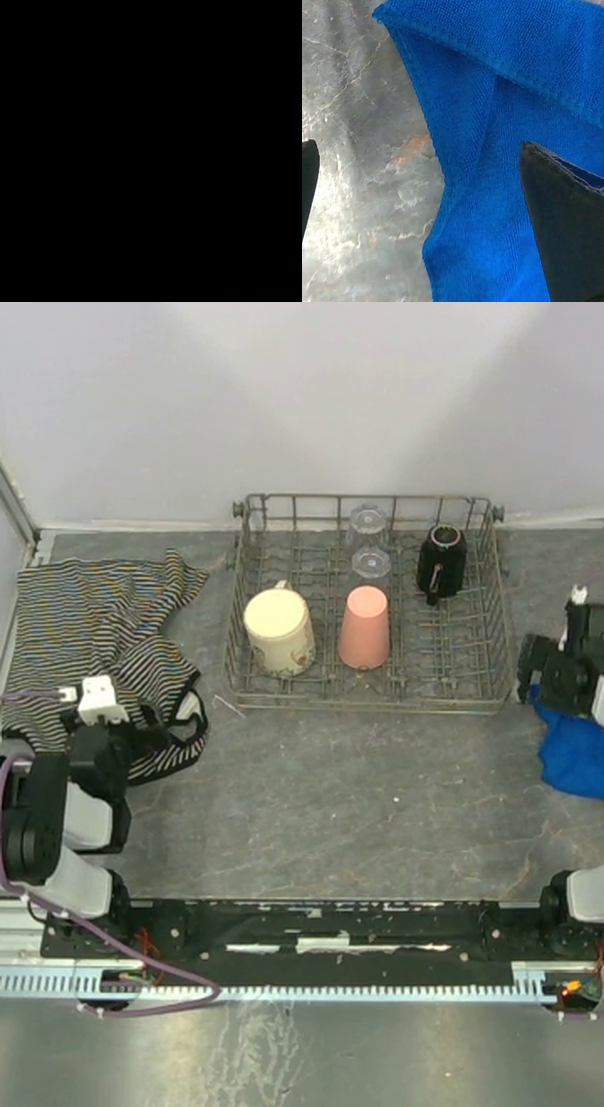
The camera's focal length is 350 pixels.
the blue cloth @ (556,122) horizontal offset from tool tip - Right: 6.6 cm
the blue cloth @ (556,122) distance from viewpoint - 16.4 cm
